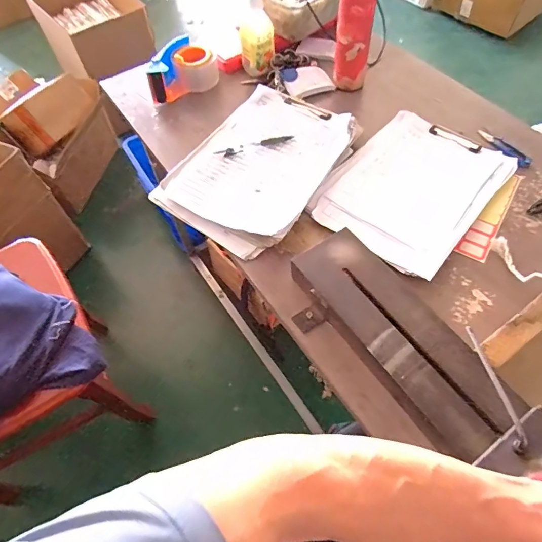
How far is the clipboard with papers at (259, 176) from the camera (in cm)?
68.3
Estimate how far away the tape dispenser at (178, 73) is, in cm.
82.5
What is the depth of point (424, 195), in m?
0.645
